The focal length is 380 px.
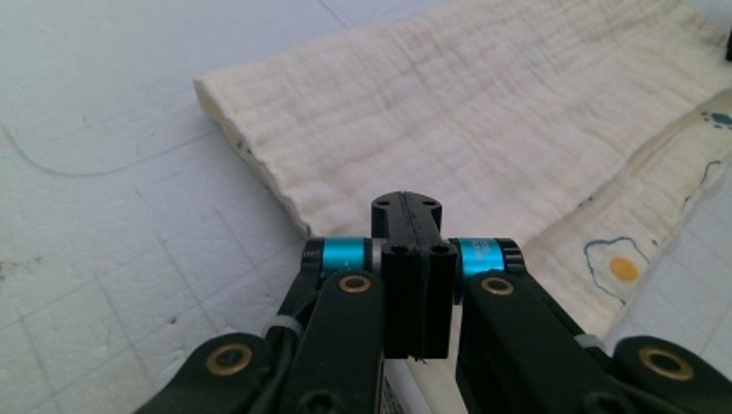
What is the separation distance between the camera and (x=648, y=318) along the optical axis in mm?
139

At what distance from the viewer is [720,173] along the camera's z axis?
18.7cm

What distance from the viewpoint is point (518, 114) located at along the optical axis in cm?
18.0

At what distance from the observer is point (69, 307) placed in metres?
0.106

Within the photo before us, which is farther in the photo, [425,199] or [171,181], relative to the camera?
[171,181]

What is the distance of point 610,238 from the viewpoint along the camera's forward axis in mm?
154

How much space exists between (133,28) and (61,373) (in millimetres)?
140

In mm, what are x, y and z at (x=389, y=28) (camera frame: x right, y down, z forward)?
(12, -92, 193)

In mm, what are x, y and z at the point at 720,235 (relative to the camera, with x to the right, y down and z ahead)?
(159, 13, 167)

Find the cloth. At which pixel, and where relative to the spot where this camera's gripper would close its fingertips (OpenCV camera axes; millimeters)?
[482, 147], offset (42, -34, 52)

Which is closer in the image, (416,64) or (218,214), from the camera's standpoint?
(218,214)

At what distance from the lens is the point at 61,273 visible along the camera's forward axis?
4.33 inches

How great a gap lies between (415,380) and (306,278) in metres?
0.058

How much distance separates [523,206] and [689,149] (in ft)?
0.371

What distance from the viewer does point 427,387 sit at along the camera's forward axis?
113 millimetres

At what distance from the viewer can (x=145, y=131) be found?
0.139 m

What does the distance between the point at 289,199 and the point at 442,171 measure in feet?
0.209
